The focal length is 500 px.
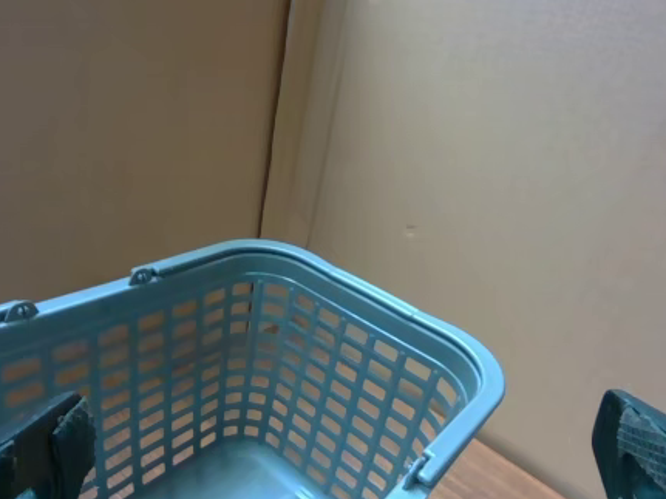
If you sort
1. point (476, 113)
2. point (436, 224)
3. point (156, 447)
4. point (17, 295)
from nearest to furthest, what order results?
point (156, 447), point (17, 295), point (476, 113), point (436, 224)

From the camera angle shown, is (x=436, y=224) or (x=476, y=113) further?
(x=436, y=224)

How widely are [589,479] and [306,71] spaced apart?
0.680 m

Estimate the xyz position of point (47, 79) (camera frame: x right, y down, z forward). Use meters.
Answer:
(-0.279, -0.166, 0.489)

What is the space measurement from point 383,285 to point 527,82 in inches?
14.18

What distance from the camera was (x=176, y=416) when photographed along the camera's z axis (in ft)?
1.705

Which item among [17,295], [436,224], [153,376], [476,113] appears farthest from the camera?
[436,224]

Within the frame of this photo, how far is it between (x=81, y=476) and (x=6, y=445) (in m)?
0.025

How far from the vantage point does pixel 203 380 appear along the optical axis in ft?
1.762

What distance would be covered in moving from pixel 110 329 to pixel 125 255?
0.750 ft

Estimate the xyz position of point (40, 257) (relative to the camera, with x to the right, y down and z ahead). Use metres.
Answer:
(-0.320, 0.008, 0.554)

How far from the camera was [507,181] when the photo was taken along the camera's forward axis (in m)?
0.626

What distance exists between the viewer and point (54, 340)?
0.388 meters

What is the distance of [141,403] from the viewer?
1.566ft

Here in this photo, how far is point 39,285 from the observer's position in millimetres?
564

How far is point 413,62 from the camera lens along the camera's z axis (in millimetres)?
672

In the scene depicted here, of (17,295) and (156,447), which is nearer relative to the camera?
(156,447)

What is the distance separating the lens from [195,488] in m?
0.536

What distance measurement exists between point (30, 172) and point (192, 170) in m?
0.194

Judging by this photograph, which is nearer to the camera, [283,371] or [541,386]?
[283,371]

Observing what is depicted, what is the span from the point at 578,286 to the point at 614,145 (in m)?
0.171

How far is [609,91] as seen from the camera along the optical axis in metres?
0.531

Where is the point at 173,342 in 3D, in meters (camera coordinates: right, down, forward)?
(-0.153, 0.089, 0.486)
